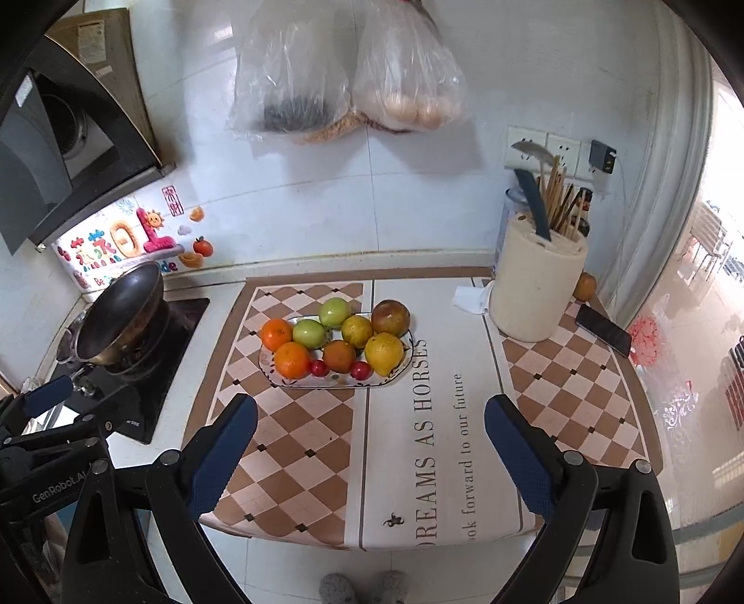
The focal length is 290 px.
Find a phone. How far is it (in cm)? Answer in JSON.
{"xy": [602, 328], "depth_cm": 47.2}
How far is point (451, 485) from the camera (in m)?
0.340
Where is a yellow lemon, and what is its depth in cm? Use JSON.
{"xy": [384, 353], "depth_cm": 43.8}
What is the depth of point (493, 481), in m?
0.334
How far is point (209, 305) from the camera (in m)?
0.647
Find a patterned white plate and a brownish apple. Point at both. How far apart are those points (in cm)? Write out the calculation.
Patterned white plate: at (270, 370), depth ≈ 47.9 cm
Brownish apple: at (391, 316), depth ≈ 46.5 cm
Gap in the image plane ≈ 23.0 cm
Depth gap = 47.9 - 46.5 = 1.4 cm
Distance = √(gap in the image plane² + depth gap²) = √(23.0² + 1.4²) = 23.0 cm
